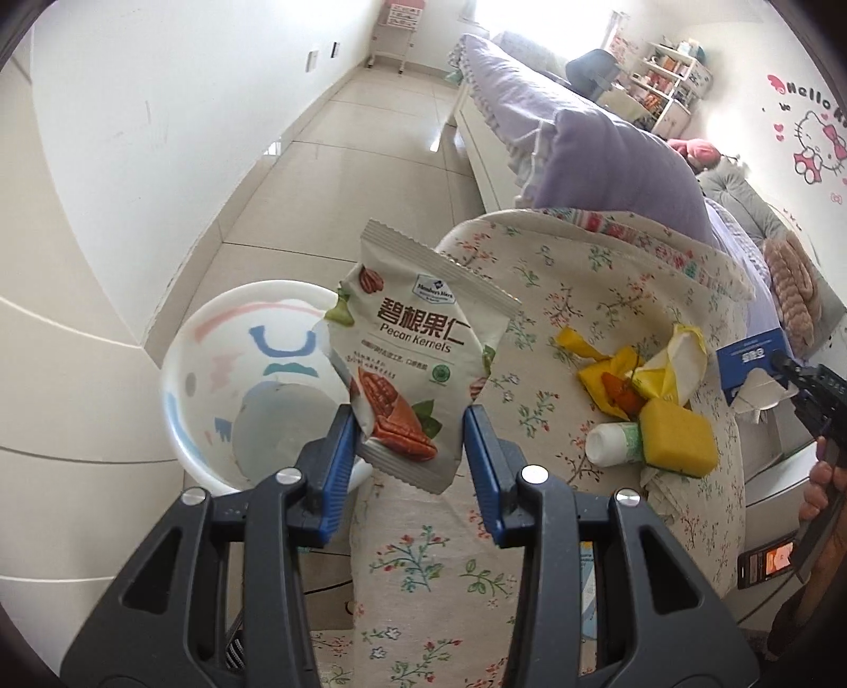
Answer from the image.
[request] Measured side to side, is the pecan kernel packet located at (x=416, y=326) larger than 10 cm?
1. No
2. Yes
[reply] 1.
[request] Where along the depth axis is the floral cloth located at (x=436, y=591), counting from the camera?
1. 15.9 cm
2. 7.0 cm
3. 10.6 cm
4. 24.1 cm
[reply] 1.
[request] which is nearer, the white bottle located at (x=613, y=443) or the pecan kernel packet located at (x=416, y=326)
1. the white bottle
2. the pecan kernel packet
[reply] 2.
